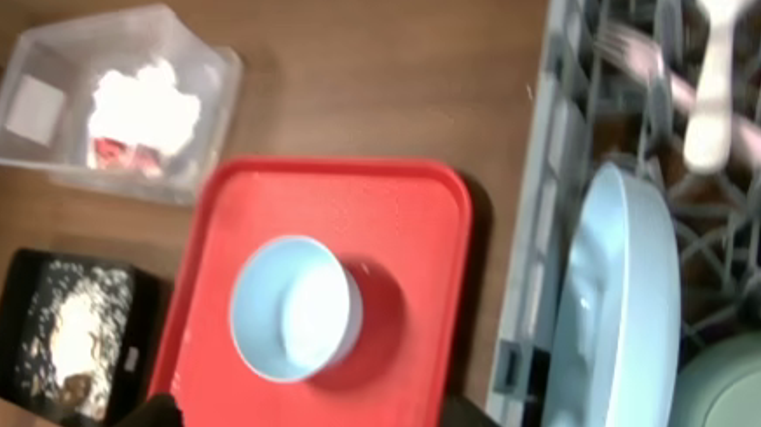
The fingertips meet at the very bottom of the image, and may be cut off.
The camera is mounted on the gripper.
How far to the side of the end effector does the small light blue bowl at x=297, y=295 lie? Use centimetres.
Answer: left 1.2 cm
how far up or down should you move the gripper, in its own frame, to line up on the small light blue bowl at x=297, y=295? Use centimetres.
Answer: down 20.8 cm
